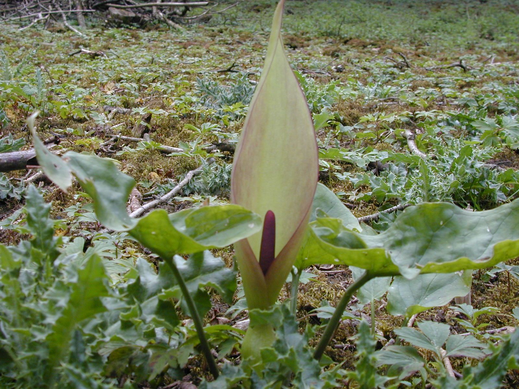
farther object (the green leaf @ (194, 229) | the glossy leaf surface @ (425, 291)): The glossy leaf surface.
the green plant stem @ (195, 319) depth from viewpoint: 45.4 cm.
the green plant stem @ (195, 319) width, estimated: 0.5 cm.
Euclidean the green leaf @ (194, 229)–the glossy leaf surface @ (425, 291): 20.8 cm.
